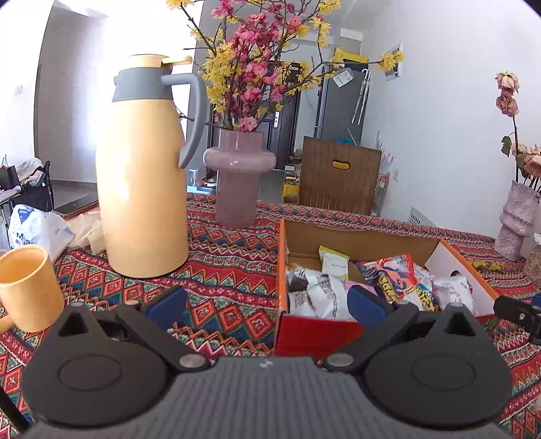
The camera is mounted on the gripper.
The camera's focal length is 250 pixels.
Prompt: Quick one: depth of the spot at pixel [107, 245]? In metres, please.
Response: 0.326 metres

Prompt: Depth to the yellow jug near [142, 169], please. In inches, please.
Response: 11.1 inches

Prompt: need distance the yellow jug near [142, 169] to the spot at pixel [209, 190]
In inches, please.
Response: 106.8 inches

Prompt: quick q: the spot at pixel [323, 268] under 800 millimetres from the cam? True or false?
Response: True

